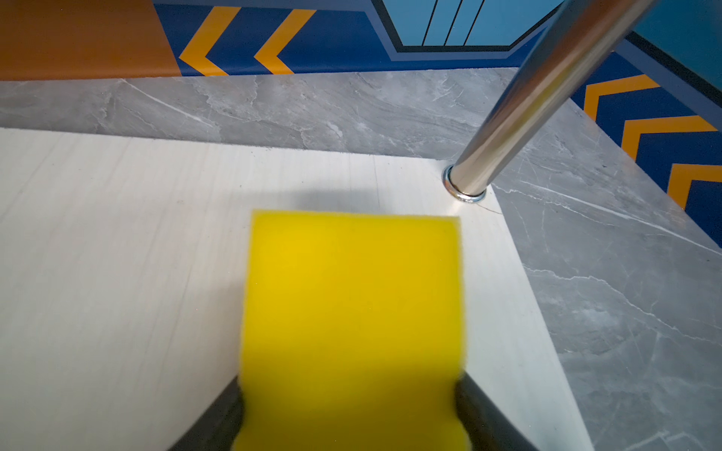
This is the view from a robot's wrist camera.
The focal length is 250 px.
greater camera distance (the surface at (x=501, y=234), the plain yellow sponge at pixel (x=352, y=297)) = surface at (x=501, y=234)
the surface at (x=588, y=139) range from camera (inches) = 13.4
the surface at (x=182, y=188) camera distance (inches) = 5.5
the surface at (x=650, y=294) ↔ the plain yellow sponge at pixel (x=352, y=297) distance (inches) = 12.5
the surface at (x=156, y=34) depth (inches) = 10.7
